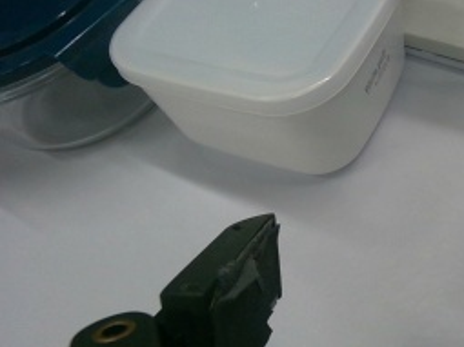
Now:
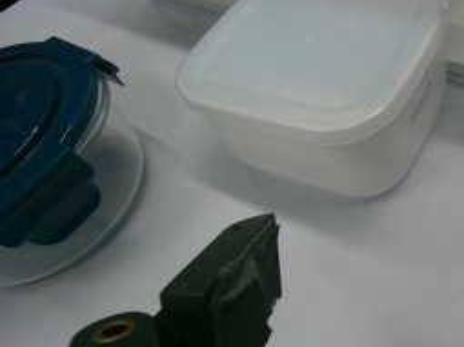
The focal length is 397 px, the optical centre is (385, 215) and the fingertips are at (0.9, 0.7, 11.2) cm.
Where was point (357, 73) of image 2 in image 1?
[305, 41]
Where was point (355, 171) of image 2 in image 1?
[307, 145]
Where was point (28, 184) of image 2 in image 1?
out of view
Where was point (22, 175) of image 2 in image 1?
out of view
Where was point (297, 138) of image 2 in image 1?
[241, 110]
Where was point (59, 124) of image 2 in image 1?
out of view
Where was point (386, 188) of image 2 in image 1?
[342, 164]
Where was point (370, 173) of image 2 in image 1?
[323, 147]
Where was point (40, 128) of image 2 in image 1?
out of view
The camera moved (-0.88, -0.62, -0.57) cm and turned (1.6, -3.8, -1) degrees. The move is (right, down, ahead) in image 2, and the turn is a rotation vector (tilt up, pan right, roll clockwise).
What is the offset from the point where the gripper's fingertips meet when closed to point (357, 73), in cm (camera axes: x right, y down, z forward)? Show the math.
In image 1: (305, 41)
Lens distortion: small
With the camera's turn undone = (305, 41) rotated by (-1.6, 3.8, 1) degrees = (336, 55)
Shift in x = 336 - 357 = -21 px
Pixels from centre = 336 - 385 = -49 px
Depth = (focal length * move right - pixels from centre * move ahead) / shift = (397 * (-0.88) - (-49) * (-0.57)) / (-21) = (-349.36 - 27.93) / (-21) = -377.29 / (-21) = 18.0 cm
Right of the camera = (x - centre x) * depth / focal length = (357 - 385) * 18.0 / 397 = -1.3 cm
Down from the camera = (y - centre y) * depth / focal length = (73 - 215) * 18.0 / 397 = -6.4 cm
Offset = (right, down, depth) - fingertips = (-1.3, -6.4, 18.0) - (0.9, 0.7, 11.2) = (-2.2, -7.1, 6.8) cm
Between the fingers? no
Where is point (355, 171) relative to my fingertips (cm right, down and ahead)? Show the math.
In image 1: (307, 145)
Lens distortion: small
With the camera's turn undone = (307, 145) rotated by (-1.6, 3.8, 1) degrees = (335, 156)
Shift in x = 335 - 355 = -20 px
Pixels from centre = 335 - 385 = -50 px
Depth = (focal length * move right - pixels from centre * move ahead) / shift = (397 * (-0.88) - (-50) * (-0.57)) / (-20) = (-349.36 - 28.5) / (-20) = -377.86 / (-20) = 18.9 cm
Right of the camera = (x - centre x) * depth / focal length = (355 - 385) * 18.9 / 397 = -1.4 cm
Down from the camera = (y - centre y) * depth / focal length = (171 - 215) * 18.9 / 397 = -2.1 cm
Offset = (right, down, depth) - fingertips = (-1.4, -2.1, 18.9) - (0.9, 0.7, 11.2) = (-2.3, -2.8, 7.7) cm
Between the fingers? no
